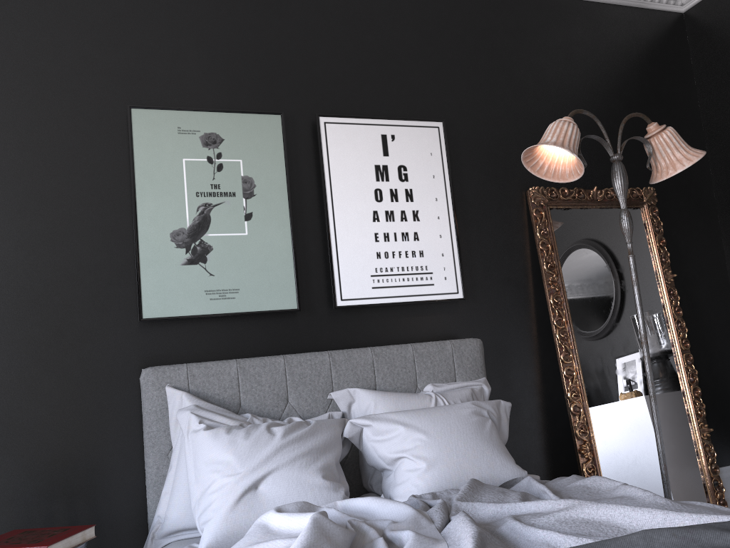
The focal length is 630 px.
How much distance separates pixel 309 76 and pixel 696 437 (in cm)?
315

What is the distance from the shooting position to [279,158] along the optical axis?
3.36 m

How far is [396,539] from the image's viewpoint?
180 cm

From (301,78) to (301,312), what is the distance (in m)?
1.31

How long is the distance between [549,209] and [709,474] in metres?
1.86

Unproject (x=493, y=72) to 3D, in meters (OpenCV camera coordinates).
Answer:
(0.81, -1.35, 3.97)

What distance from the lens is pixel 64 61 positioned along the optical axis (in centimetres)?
311

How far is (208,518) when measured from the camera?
2326mm

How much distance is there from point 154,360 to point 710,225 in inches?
148

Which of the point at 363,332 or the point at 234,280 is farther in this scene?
the point at 363,332

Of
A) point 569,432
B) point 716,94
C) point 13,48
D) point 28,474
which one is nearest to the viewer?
point 28,474

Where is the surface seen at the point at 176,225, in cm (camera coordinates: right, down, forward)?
(-93, -30, 313)

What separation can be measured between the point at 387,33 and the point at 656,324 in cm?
244

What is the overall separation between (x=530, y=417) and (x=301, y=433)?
1.64 m

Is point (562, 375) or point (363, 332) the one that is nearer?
point (363, 332)

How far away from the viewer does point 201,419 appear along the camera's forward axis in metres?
2.68

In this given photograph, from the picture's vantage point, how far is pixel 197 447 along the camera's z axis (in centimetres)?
257

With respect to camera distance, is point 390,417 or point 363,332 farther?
point 363,332

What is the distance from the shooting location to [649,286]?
4.03 m

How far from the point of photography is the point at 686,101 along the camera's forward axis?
4.50m

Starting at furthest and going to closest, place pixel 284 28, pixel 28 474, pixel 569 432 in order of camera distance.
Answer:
1. pixel 569 432
2. pixel 284 28
3. pixel 28 474

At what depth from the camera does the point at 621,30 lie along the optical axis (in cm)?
439

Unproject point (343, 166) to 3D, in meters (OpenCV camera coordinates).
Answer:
(-0.12, -0.66, 3.48)
